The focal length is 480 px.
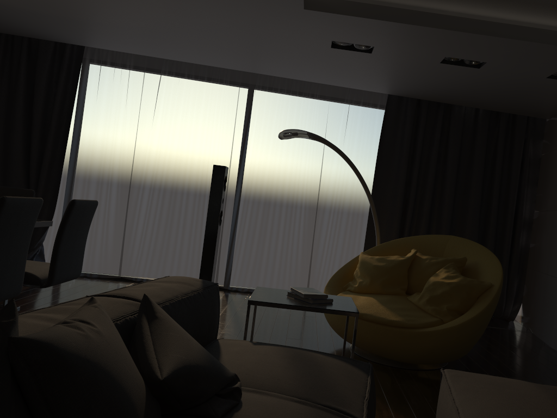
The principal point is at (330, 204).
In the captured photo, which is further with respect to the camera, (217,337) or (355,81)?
(355,81)

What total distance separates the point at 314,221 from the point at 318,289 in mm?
836

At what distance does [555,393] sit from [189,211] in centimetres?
450

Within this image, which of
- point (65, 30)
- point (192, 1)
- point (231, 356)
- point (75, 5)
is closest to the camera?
point (231, 356)

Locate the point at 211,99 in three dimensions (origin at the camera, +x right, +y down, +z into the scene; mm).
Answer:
(-1412, -1231, 5646)

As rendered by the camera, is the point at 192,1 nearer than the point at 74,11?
Yes

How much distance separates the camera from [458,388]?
207 centimetres

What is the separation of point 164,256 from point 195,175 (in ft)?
3.31

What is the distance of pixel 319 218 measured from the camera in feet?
19.2

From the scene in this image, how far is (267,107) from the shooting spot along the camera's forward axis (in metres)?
5.81

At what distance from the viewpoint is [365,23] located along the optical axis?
140 inches

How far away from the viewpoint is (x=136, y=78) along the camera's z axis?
5.54 m

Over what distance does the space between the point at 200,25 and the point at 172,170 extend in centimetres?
209

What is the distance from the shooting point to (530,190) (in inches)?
232

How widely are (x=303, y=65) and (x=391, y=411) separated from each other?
3.34 m

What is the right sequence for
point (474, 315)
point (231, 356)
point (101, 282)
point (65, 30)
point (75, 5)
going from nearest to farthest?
point (231, 356), point (474, 315), point (75, 5), point (65, 30), point (101, 282)

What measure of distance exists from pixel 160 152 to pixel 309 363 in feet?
13.9

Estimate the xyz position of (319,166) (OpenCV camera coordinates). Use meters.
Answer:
(-0.15, -0.46, 5.85)

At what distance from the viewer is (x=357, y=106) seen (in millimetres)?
5958

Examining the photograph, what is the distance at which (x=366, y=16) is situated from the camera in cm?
345

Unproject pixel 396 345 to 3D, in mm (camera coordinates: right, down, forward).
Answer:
(459, 989, 3354)

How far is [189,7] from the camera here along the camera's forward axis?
3652mm

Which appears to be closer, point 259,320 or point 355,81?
point 259,320
